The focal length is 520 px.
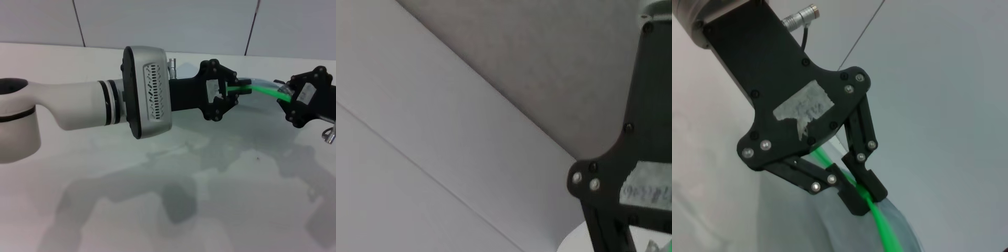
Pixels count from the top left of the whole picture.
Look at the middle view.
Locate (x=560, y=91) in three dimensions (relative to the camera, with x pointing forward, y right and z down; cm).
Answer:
(97.7, 10.7, -6.6)

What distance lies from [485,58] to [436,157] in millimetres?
318

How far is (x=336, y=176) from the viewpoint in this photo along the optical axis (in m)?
0.564

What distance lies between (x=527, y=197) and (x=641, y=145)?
2.003 feet

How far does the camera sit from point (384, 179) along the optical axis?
0.610m

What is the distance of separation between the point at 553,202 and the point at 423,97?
0.272 meters

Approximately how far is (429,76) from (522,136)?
0.204 meters

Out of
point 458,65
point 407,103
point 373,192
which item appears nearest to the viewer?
point 373,192

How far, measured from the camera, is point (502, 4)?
916 mm

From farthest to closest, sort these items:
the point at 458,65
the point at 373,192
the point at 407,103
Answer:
the point at 458,65, the point at 407,103, the point at 373,192

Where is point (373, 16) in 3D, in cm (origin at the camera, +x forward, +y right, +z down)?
(83.4, -20.4, -17.2)

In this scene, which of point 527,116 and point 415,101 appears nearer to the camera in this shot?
point 415,101

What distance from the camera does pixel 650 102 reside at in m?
0.205

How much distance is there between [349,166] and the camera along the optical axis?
0.585m

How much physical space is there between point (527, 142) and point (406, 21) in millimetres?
297

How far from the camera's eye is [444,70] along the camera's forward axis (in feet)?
2.889

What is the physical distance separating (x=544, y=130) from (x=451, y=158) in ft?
1.108

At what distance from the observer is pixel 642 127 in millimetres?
202

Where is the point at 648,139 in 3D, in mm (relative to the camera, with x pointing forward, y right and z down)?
(199, 56, 5)

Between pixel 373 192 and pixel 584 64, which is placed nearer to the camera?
pixel 373 192

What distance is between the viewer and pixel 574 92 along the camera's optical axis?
97.3 centimetres

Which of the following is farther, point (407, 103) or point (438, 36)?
point (438, 36)

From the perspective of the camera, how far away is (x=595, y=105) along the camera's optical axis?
3.218 feet
